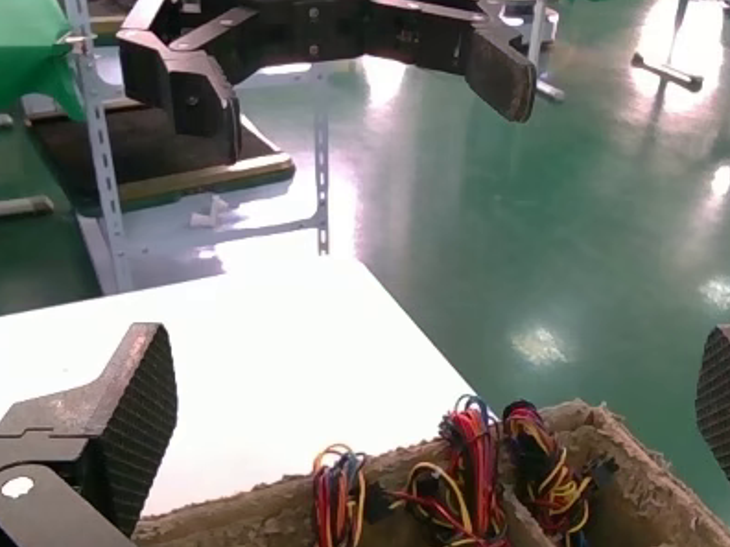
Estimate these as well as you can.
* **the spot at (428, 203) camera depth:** 275 centimeters
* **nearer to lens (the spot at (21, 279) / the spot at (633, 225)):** the spot at (21, 279)
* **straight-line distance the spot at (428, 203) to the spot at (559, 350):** 87 centimeters
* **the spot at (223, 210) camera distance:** 189 centimeters
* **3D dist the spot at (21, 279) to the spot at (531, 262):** 147 centimeters
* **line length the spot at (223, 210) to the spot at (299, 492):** 150 centimeters
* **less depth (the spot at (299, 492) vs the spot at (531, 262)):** the spot at (299, 492)
